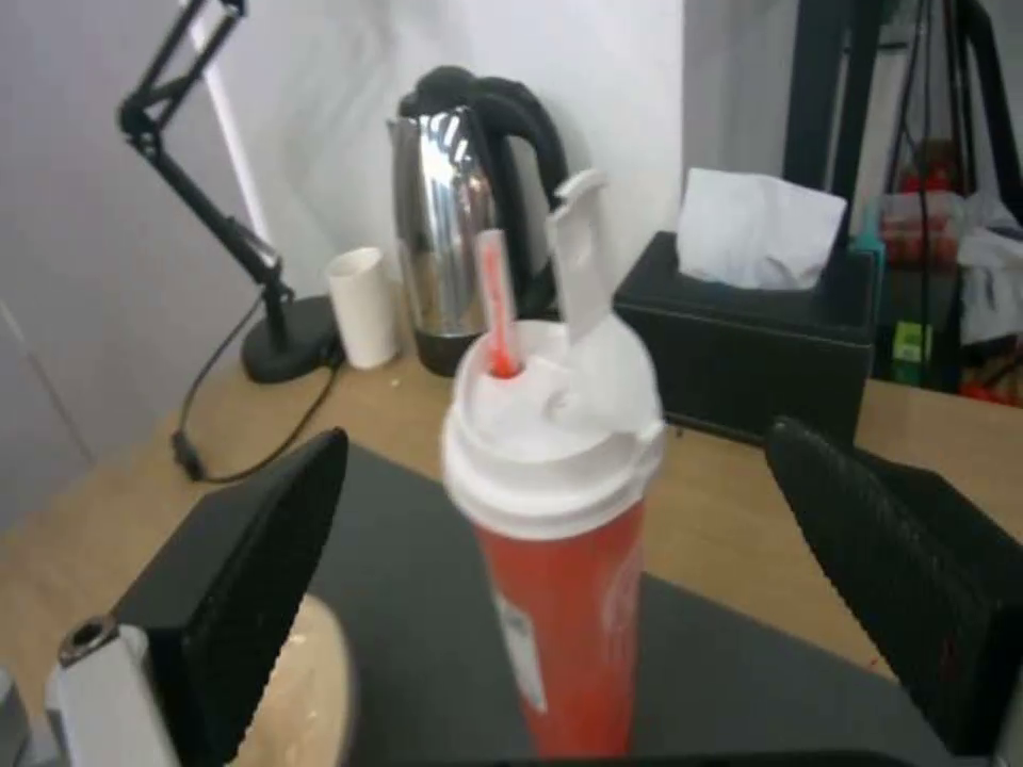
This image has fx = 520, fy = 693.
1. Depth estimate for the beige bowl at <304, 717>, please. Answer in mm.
294 mm
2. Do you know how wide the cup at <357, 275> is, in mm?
68 mm
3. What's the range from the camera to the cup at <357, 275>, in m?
0.595 m
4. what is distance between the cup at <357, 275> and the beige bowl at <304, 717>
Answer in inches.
15.2 in
